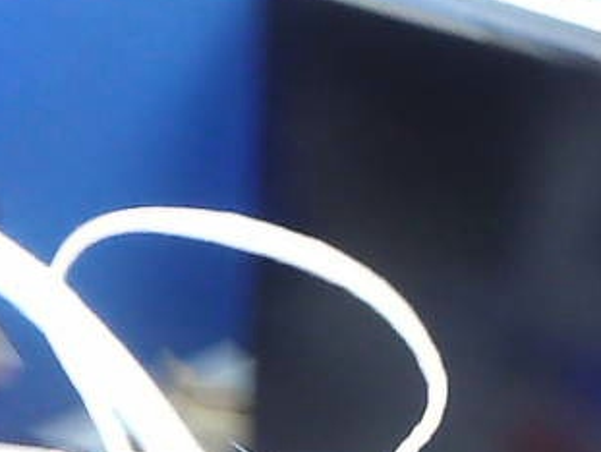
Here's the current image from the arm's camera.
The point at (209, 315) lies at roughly 37 inches from the camera.
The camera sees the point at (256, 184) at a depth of 21 inches.
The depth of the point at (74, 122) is 29 inches.
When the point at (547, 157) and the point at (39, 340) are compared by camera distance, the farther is the point at (39, 340).
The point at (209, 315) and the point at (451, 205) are 21 inches apart.
